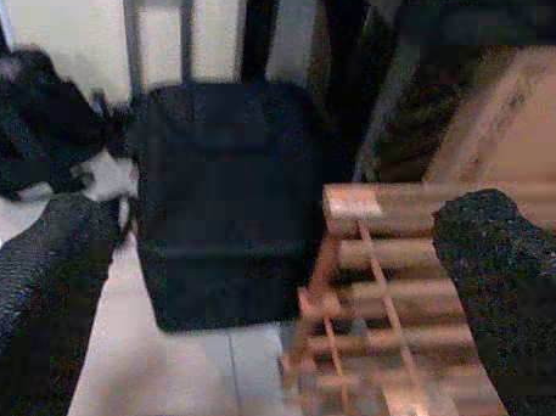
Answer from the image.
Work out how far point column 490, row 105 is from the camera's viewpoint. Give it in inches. 18.4 inches
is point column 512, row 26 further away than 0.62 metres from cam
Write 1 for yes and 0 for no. 0
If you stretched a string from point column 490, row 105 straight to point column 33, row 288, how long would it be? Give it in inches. 18.7 inches
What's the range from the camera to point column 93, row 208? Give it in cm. 9.1 centimetres
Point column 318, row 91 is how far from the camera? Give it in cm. 96.2 centimetres
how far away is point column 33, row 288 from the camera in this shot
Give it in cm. 6.6 centimetres
